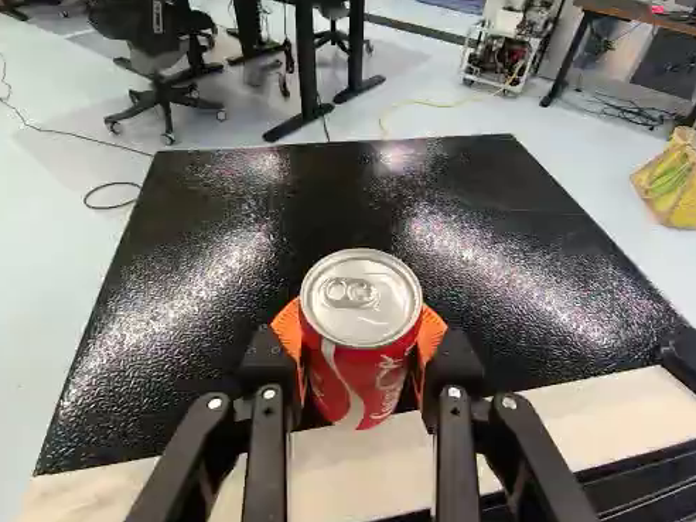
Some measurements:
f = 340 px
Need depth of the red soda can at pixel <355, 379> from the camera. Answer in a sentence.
The red soda can at pixel <355, 379> appears at a camera distance of 0.158 meters.
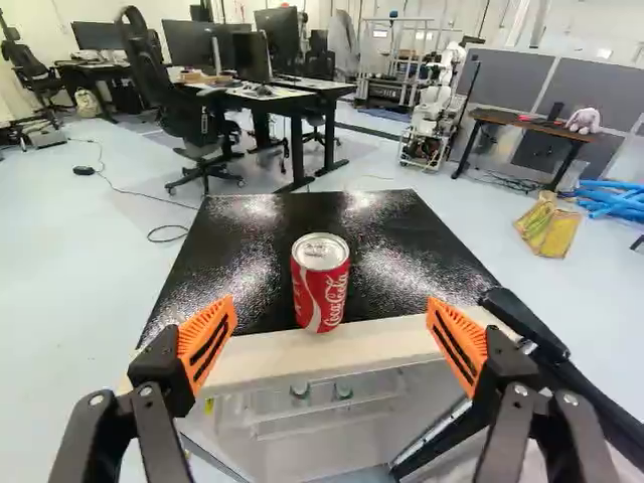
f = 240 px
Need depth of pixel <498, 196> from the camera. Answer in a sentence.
Pixel <498, 196> appears at a camera distance of 2.443 meters.
